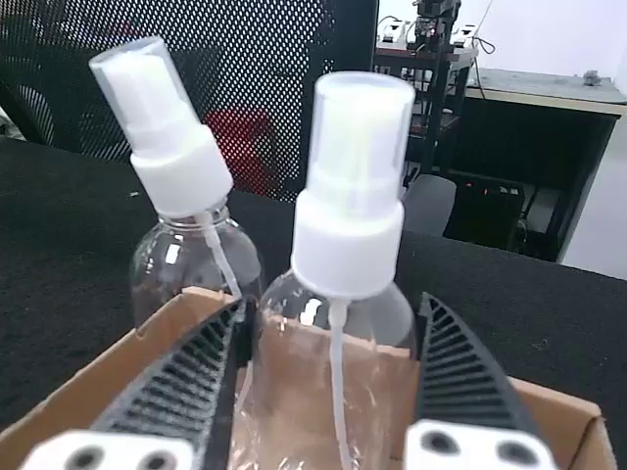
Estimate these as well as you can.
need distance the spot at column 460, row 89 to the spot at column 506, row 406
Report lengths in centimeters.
Approx. 135.5 cm
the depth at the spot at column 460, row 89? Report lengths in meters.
Approx. 1.299 m
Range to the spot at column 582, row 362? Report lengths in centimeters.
Approx. 22.0 cm
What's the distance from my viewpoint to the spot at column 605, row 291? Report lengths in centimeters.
Approx. 27.3 cm
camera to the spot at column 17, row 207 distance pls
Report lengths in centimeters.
Approx. 33.9 cm
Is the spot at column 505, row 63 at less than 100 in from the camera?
Yes
